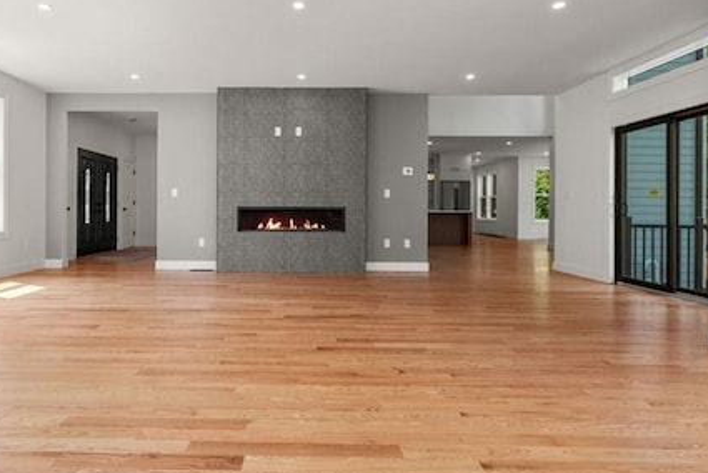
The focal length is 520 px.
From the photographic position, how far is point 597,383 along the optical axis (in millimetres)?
2839

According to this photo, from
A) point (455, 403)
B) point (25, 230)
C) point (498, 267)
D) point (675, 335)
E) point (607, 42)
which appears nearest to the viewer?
point (455, 403)

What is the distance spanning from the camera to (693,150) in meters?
5.70

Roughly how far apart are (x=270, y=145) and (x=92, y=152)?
3.85 m

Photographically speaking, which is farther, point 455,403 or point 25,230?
point 25,230

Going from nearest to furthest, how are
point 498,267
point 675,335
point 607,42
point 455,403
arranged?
point 455,403
point 675,335
point 607,42
point 498,267

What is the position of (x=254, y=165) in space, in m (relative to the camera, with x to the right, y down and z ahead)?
(-1.44, -1.02, 7.21)

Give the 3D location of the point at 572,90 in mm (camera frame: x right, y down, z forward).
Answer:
(3025, -2074, 7552)

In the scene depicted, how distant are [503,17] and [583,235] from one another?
3.69m

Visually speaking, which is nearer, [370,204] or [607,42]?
[607,42]

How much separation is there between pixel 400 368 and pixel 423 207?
5.06 metres

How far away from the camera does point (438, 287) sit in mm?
6205

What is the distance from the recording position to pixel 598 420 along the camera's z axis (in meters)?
2.35

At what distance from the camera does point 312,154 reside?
7.27m

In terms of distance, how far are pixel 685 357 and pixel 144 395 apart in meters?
3.14

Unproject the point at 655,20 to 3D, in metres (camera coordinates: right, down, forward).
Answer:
(2.74, -2.00, 4.97)

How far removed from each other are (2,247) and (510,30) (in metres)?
6.51

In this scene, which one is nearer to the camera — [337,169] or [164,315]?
[164,315]

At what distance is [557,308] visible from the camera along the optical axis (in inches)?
196

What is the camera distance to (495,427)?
7.29 feet

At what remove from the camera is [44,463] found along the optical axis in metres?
1.71

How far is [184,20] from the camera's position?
452 cm

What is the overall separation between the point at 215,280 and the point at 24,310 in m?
2.41
